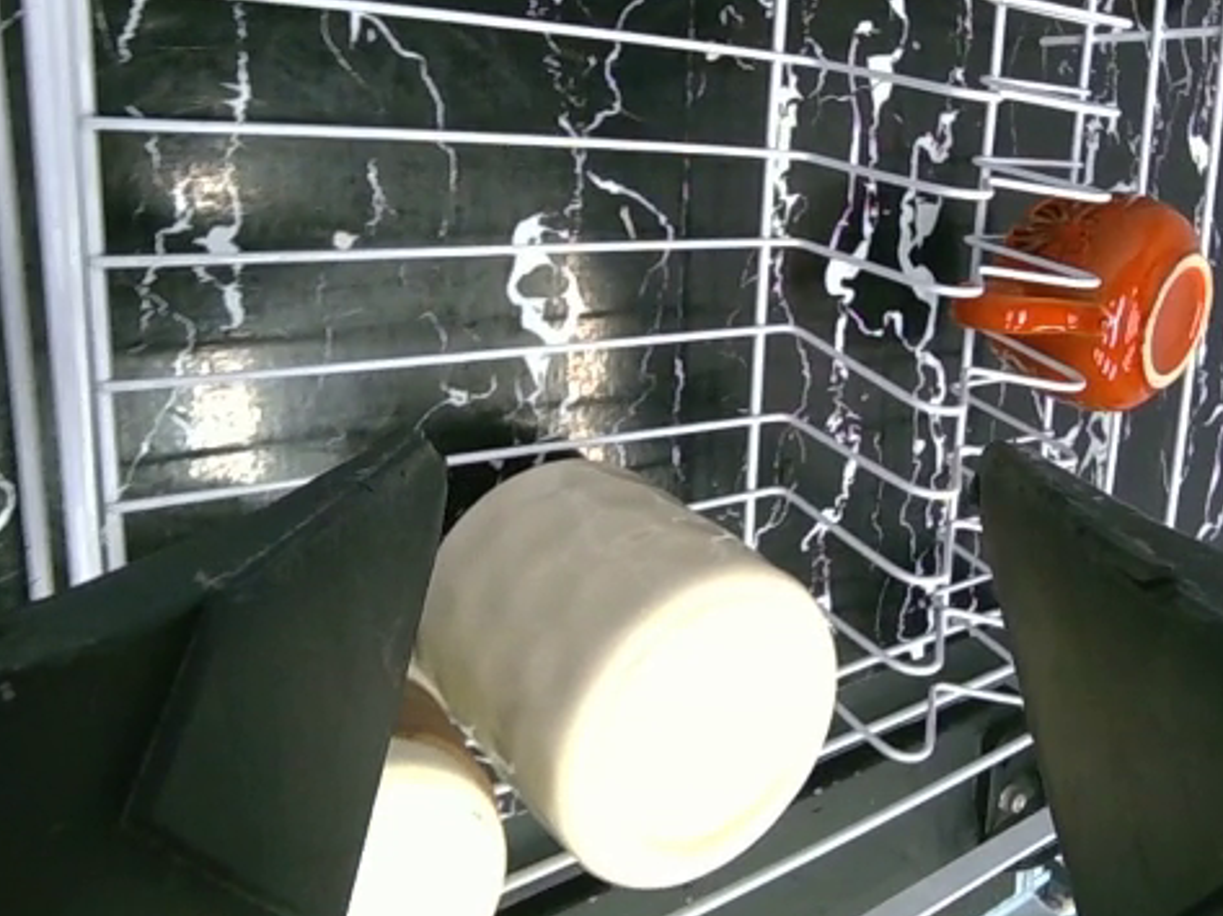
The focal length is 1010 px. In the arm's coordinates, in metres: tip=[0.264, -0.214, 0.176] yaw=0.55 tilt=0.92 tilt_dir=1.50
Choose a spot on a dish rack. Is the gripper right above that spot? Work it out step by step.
Dish rack: pixel (921, 45)
Spot straight below the gripper: (353, 313)
Offset right in the picture ≈ 0.223 m
Offset up in the picture ≈ 0.088 m
Picture right, in the arm's axes = (cos(yaw), sin(yaw)) = (cos(0.55), sin(0.55)) = (0.853, 0.523)
Picture up, in the arm's axes = (-sin(yaw), cos(yaw)) = (-0.523, 0.853)
Move = offset right · picture right + offset up · picture up = 0.223 · (0.853, 0.523) + 0.088 · (-0.523, 0.853) = (0.144, 0.192) m
New position = tip + move = (0.264, -0.214) + (0.144, 0.192) = (0.408, -0.022) m
Length of the move = √(0.144² + 0.192²) = 0.240 m
Lined up (within 0.02 m)? 0.240 ≥ 0.02, so no
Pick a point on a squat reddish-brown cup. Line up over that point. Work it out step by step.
Squat reddish-brown cup: pixel (1128, 332)
Spot straight below the gripper: (353, 313)
Offset right in the picture ≈ 0.233 m
Offset up in the picture ≈ -0.014 m
Picture right, in the arm's axes = (cos(yaw), sin(yaw)) = (cos(0.55), sin(0.55)) = (0.853, 0.523)
Picture up, in the arm's axes = (-sin(yaw), cos(yaw)) = (-0.523, 0.853)
Move = offset right · picture right + offset up · picture up = 0.233 · (0.853, 0.523) + (-0.014) · (-0.523, 0.853) = (0.206, 0.110) m
New position = tip + move = (0.264, -0.214) + (0.206, 0.110) = (0.470, -0.104) m
Length of the move = √(0.206² + 0.110²) = 0.234 m
Lined up before moving (within 0.02 m)? 0.234 ≥ 0.02, so no
